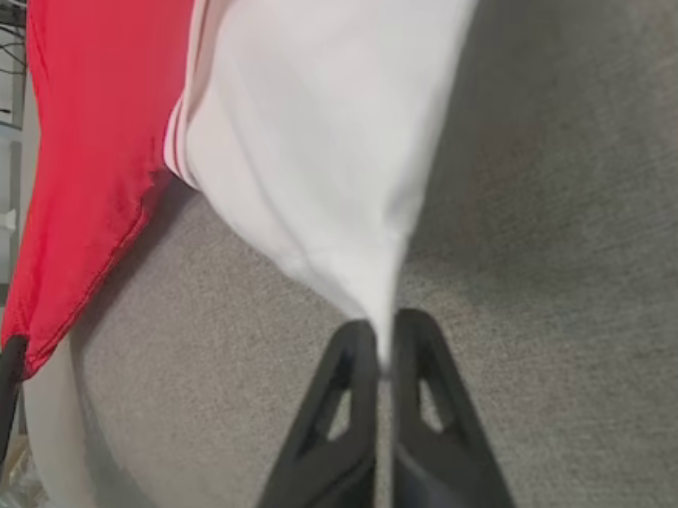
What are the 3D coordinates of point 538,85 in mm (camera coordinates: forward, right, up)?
(143, 38, 32)

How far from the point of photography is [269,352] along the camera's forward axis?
24.6cm

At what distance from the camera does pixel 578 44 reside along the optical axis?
0.14 m

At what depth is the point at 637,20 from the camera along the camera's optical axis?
0.411 feet

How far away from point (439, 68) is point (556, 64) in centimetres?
2.2

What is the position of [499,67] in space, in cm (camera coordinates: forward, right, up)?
(15.2, 3.2, 3.7)

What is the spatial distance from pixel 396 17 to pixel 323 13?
0.02m

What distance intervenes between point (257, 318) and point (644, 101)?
0.506 feet

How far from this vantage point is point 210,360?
283mm

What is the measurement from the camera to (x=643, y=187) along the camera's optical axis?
12.7cm

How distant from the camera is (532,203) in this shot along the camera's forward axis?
5.79 inches

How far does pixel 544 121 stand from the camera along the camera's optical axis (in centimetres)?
14.3

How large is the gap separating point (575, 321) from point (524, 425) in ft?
0.09

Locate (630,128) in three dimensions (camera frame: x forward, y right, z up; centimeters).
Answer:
(12.8, 5.0, 2.1)

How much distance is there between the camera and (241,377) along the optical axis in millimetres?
265

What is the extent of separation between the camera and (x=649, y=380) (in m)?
0.13
